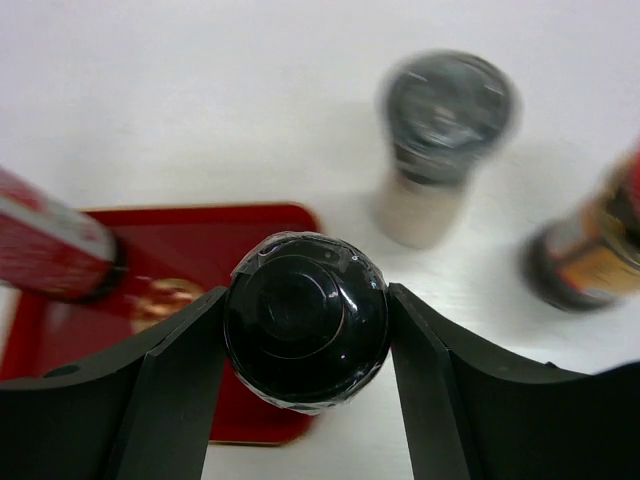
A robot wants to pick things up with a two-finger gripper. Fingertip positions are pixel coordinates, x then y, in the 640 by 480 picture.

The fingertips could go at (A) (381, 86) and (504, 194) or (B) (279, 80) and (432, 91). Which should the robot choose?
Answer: A

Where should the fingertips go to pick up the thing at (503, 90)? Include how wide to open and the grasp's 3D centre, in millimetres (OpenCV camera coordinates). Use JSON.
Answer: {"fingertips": [[363, 117], [517, 155]], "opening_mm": 82, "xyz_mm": [61, -57, 206]}

